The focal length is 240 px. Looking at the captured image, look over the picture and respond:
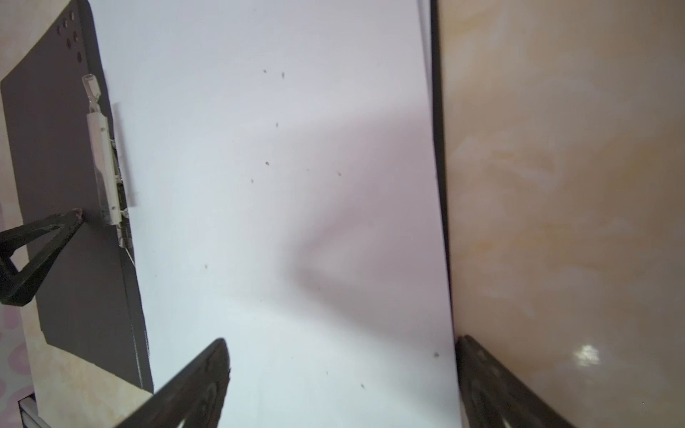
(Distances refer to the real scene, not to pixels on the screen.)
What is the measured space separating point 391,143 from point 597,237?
0.071 m

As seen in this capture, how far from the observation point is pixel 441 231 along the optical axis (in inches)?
3.60

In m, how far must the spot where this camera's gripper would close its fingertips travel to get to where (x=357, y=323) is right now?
0.019

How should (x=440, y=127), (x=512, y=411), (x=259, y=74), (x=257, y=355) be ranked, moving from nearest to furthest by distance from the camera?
(x=512, y=411) → (x=440, y=127) → (x=259, y=74) → (x=257, y=355)

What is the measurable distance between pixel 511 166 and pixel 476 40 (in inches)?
1.66

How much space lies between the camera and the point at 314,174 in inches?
4.20

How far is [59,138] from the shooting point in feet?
0.732

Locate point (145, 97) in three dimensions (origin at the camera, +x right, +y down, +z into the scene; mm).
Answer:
(-126, -71, 153)

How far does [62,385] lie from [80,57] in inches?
14.76

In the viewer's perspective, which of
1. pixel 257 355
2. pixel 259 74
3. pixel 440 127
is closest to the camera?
pixel 440 127

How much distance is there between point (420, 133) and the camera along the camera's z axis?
9.0 centimetres

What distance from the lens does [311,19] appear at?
0.098 metres

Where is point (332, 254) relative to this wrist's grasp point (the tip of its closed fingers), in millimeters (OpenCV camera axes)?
(-3, -34, 16)

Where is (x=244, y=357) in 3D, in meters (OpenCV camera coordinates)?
(-0.058, 0.080, 0.144)

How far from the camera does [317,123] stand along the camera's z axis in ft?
0.338

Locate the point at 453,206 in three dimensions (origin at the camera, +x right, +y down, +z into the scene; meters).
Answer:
(0.043, -0.003, 0.091)

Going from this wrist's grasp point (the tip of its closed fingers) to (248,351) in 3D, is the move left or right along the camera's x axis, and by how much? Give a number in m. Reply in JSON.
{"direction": "left", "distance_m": 0.053}

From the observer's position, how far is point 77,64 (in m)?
0.193

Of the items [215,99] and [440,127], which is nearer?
[440,127]

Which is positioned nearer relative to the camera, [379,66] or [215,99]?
[379,66]

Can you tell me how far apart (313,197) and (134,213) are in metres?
0.155

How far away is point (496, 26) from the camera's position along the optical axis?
0.079m

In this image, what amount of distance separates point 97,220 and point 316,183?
224mm

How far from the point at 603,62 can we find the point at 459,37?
0.041 meters

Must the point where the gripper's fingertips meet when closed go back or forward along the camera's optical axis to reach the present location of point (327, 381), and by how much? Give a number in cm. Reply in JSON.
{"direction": "forward", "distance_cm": 2.7}

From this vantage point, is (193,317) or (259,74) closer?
(259,74)

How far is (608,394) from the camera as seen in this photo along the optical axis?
77 mm
